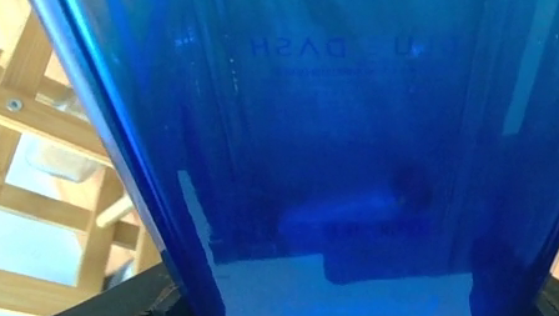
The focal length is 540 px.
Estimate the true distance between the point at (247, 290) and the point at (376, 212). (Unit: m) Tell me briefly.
My estimate is 0.028m.

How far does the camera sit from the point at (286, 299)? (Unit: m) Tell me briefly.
Around 0.091m.

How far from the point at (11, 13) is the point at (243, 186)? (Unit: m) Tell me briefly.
It's about 0.617m.

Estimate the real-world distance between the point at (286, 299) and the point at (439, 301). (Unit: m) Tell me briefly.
They're about 0.026m apart.

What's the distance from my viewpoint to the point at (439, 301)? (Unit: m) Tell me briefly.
0.088m or so.

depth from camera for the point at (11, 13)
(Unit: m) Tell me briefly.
It's 0.608m away.

